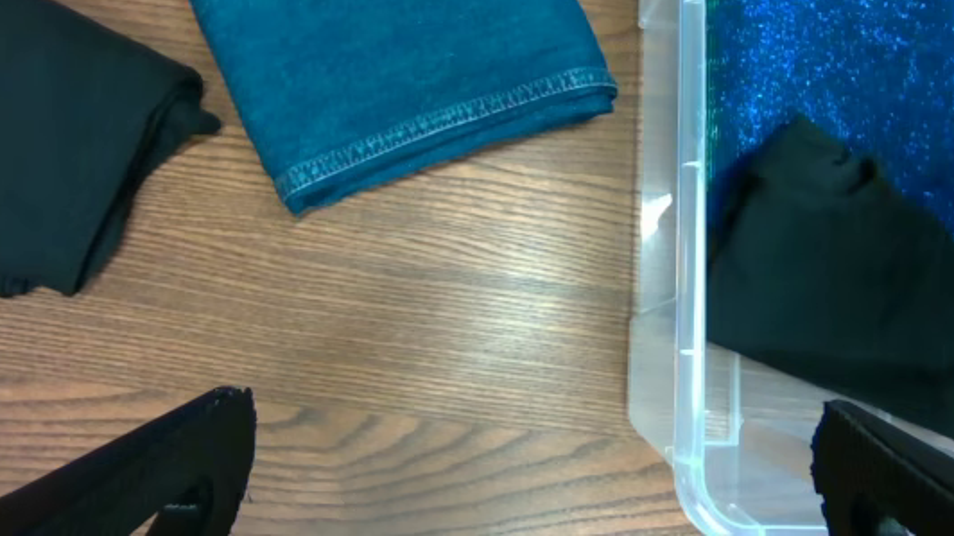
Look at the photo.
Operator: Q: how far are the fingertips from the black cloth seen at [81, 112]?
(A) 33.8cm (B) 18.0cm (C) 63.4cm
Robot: (A)
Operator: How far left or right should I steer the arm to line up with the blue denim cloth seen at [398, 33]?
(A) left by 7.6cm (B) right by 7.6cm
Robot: (A)
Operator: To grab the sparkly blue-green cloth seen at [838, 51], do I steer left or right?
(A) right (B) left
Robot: (A)
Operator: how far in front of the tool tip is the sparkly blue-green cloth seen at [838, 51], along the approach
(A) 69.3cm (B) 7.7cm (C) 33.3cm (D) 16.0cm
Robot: (C)
